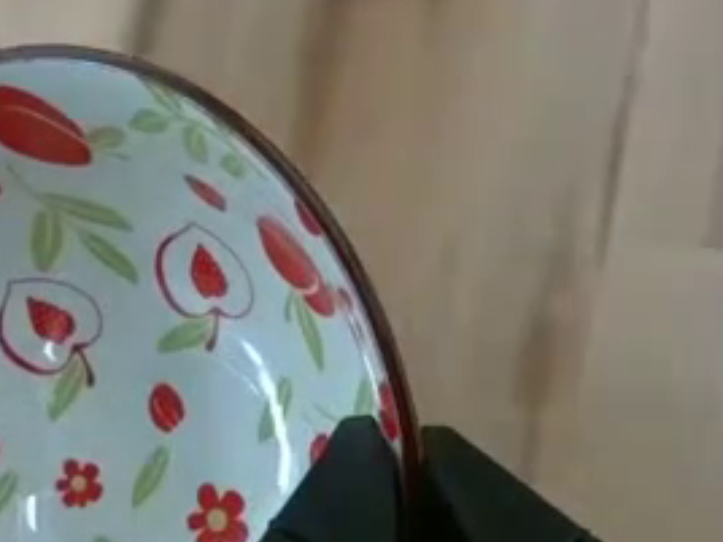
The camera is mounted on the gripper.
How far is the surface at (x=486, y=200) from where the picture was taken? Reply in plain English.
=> The distance between the lens and the surface at (x=486, y=200) is 14.9 inches.
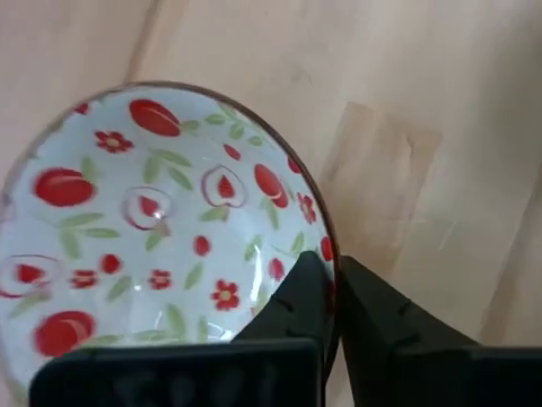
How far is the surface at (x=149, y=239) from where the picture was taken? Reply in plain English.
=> The distance between the lens and the surface at (x=149, y=239) is 6.1 inches.
